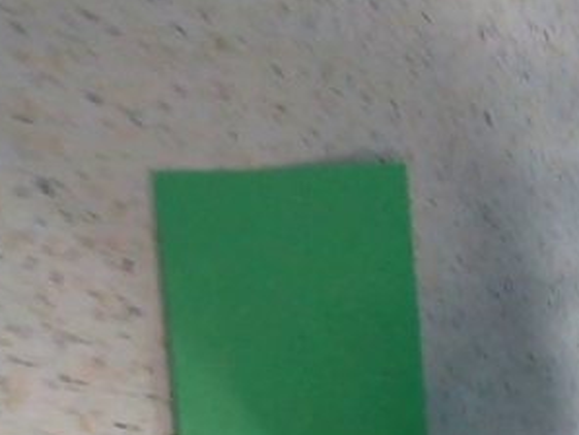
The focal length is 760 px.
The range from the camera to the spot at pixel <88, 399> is 178 millimetres.
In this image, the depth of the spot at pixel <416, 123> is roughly 276 millimetres.
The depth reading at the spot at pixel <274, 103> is 228 millimetres.
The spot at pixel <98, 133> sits 185 millimetres from the camera.
